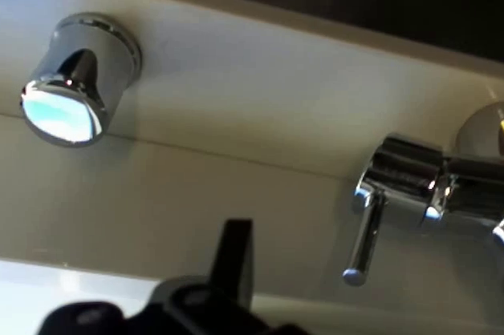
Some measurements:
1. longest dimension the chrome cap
About 7.2 centimetres
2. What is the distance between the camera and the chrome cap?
About 27.7 centimetres
